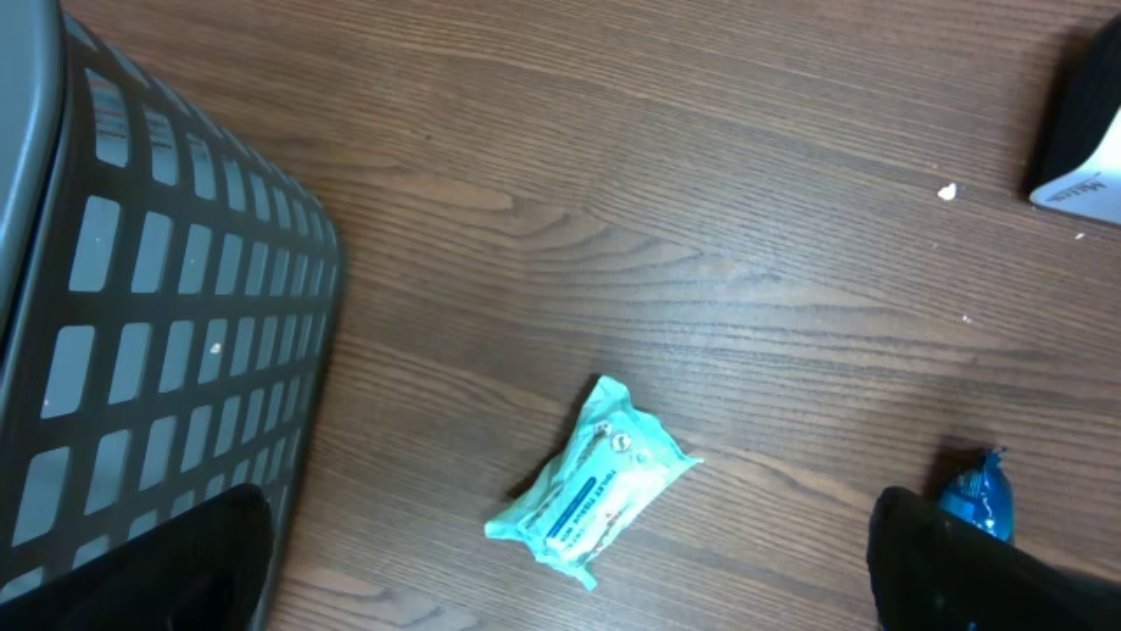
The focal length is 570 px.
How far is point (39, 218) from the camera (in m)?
0.139
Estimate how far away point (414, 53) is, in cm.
39.2
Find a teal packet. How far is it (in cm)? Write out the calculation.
Pixel: (620, 463)
Opposite edges: (539, 561), (652, 416)
Size in pixels = √((652 − 539)² + (561 − 416)²) = 184 px
True size ≈ 11.6 cm
Distance = focal length × true size / size in pixels = 570 × 11.6 / 184 = 35.9 cm
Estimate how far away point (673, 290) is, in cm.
38.8
